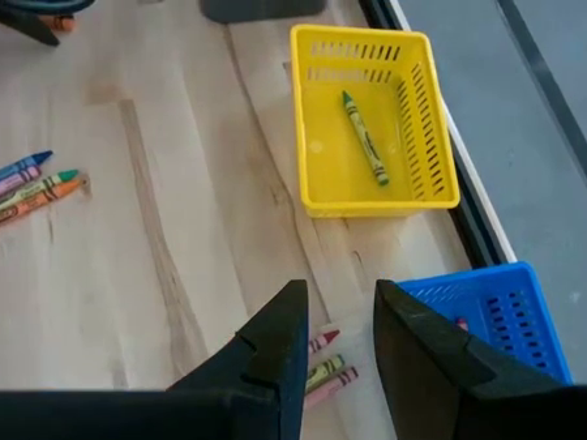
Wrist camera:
**Say someone nudges the blue bin at x=492, y=295 straight away from the middle of the picture. Would it slide right or left?**
right

**Laying a cloth over one half of the frame, right or left, which half leaves the part of the blue bin at x=492, y=295 uncovered?**
left

**Does the right half of the photo contain more or less of the orange crayon at x=46, y=196 than the left half?**
less

